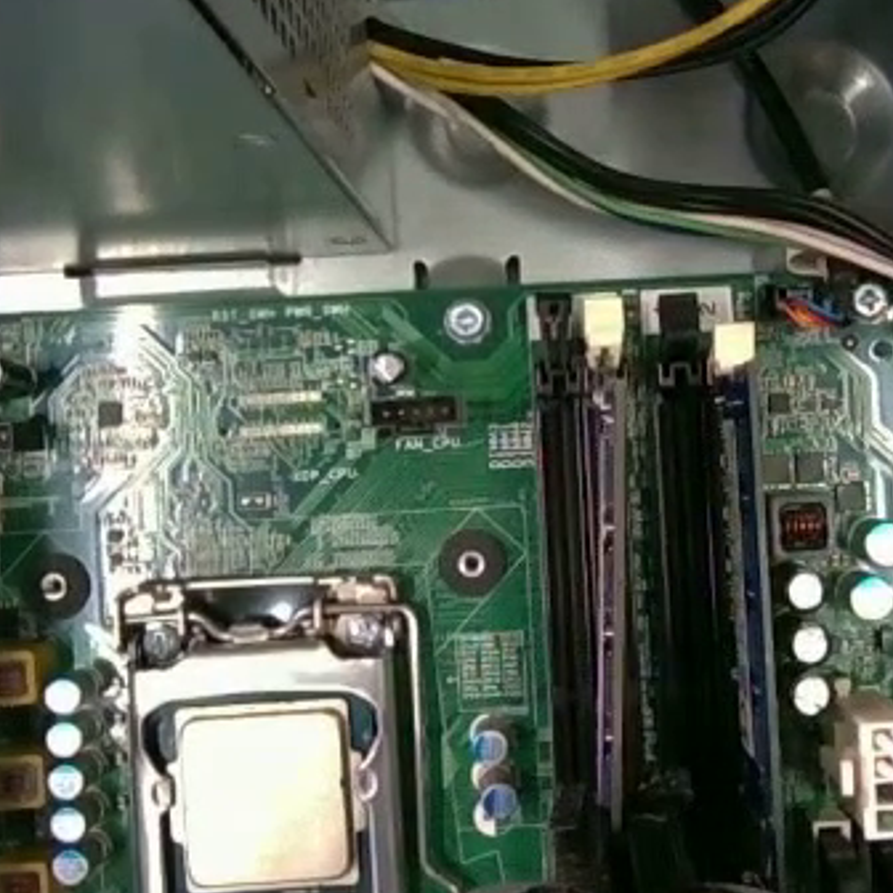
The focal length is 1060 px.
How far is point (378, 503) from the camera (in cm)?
18.9
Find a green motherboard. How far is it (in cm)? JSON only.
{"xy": [89, 591], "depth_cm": 18.8}
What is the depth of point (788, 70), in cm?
20.3
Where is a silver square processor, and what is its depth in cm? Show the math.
Position in the image: (261, 819)
Edges: (256, 705), (267, 888)
Size in pixels = sqrt((267 - 256)^2 + (888 - 705)^2) = 183 px
Real size ≈ 3.2 cm
Depth = focal length * real size / size in pixels = 1060 * 3.2 / 183 = 18.5 cm
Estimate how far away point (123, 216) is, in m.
0.159
